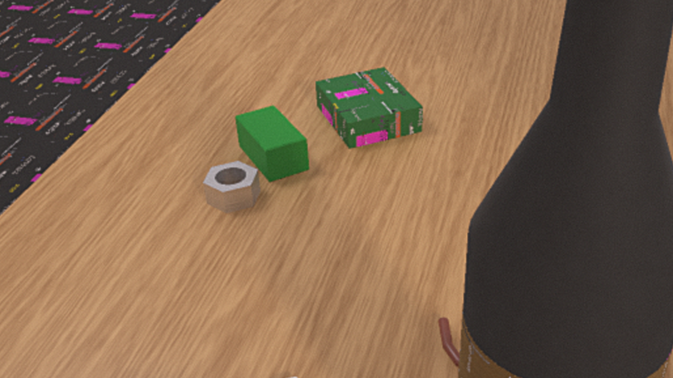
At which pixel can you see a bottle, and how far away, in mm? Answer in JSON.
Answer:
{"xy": [576, 272], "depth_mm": 242}

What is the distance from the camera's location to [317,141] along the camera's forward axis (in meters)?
0.701

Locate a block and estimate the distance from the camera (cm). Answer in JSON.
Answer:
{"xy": [272, 143], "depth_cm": 64.1}

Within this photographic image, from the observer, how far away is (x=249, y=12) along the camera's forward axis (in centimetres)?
95.6

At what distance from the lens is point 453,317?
510 mm

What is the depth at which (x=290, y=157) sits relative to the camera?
25.49 inches

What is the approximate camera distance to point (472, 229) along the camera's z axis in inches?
10.91

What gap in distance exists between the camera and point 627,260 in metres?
0.240

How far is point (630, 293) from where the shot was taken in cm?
24.2

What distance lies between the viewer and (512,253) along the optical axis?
25.3 centimetres
